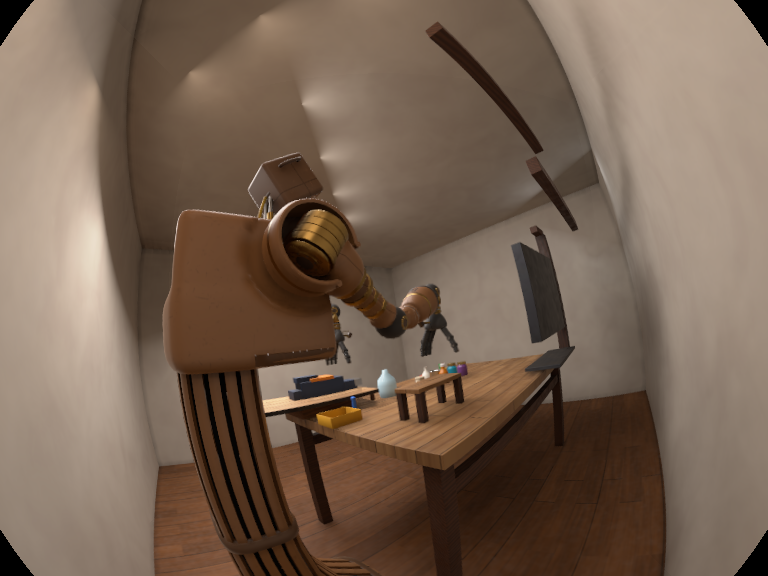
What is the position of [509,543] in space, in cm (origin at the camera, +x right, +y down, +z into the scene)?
(59.7, 121.5, 79.2)

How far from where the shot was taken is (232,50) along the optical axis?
0.73m

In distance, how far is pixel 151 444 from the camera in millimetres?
1679

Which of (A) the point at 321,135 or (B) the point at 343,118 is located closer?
(B) the point at 343,118

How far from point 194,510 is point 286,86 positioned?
272.0cm

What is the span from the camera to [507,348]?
314.6cm

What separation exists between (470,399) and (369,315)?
756mm

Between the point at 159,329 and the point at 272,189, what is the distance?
2597 mm

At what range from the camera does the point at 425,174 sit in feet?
6.75

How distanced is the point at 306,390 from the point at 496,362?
154.2cm

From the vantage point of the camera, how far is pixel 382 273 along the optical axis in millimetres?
4572

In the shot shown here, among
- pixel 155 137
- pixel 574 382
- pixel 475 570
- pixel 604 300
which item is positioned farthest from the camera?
pixel 574 382

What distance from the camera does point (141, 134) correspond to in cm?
94.1

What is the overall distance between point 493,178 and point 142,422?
12.774 feet

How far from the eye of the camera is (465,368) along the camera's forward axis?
1810 millimetres

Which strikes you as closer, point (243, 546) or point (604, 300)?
point (243, 546)

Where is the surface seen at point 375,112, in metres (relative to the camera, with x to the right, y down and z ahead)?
(-0.048, -1.001, 1.338)

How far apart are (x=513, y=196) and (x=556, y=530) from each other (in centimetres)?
285.7

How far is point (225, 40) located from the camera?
669 millimetres

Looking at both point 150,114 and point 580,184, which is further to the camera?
point 580,184

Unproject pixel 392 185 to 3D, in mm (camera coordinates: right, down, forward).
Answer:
(71, -852, 2165)

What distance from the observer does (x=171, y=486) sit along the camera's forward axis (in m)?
1.39

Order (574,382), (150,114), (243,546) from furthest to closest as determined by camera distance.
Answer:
(574,382)
(150,114)
(243,546)
